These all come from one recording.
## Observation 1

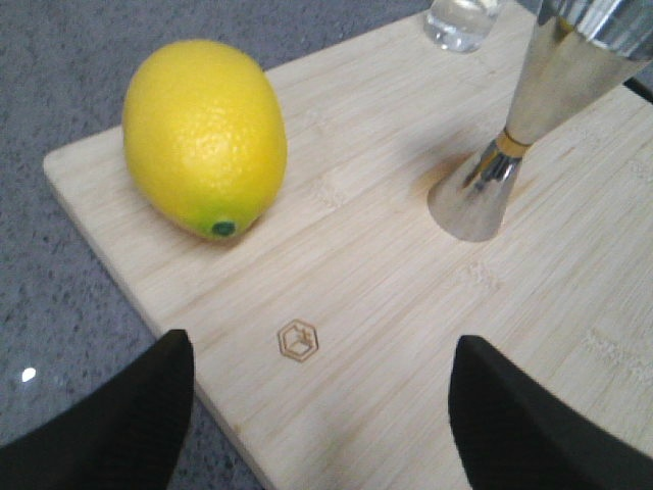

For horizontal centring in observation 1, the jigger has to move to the left.
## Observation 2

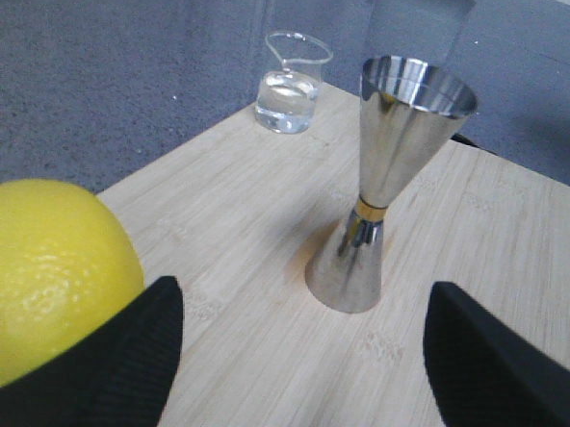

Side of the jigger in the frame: right.
